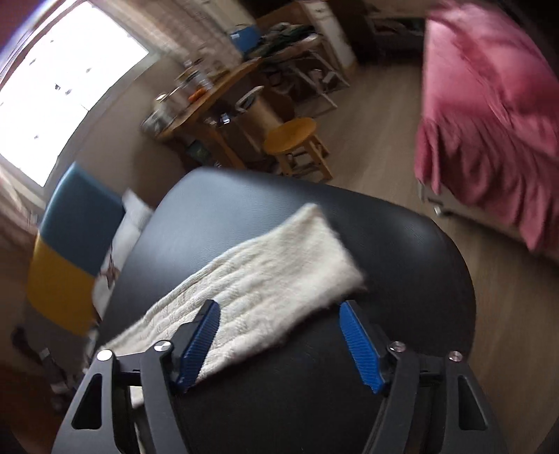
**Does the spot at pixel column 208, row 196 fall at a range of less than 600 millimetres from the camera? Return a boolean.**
True

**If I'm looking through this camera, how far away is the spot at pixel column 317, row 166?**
Looks like 865 millimetres.

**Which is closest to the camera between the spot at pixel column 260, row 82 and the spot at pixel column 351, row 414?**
the spot at pixel column 351, row 414

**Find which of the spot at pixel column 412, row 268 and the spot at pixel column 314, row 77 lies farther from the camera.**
The spot at pixel column 314, row 77, by depth.

